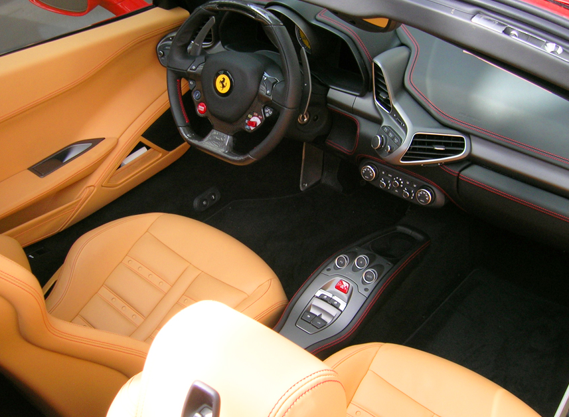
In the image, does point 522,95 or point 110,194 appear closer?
point 522,95

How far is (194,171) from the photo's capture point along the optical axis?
219 centimetres

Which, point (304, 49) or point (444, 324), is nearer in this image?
point (304, 49)

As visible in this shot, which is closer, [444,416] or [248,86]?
[444,416]

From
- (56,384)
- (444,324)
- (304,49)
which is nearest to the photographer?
(56,384)

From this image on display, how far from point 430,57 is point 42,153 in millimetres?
1274

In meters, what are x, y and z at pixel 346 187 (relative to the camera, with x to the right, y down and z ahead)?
(0.27, -0.09, 2.20)

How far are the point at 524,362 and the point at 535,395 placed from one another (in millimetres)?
114

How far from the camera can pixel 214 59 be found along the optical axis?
156 cm

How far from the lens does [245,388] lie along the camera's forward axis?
0.62 m

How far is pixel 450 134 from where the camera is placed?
1.41m

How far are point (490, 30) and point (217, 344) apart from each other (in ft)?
2.38

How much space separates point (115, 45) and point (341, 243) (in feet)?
3.74

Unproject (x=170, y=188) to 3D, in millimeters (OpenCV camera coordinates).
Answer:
(-476, -83, 2120)

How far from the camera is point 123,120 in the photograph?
186cm

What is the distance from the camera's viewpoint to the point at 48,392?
3.41ft

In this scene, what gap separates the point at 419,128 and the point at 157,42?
105 cm

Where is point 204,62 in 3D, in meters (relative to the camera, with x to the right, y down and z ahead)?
(-0.25, -0.46, 1.60)

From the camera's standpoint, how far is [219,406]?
0.63m

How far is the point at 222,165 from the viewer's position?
2251mm

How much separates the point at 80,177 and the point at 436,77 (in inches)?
47.6

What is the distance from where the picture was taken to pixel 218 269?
4.90 feet

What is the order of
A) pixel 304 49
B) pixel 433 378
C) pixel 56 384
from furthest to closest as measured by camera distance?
pixel 304 49, pixel 433 378, pixel 56 384
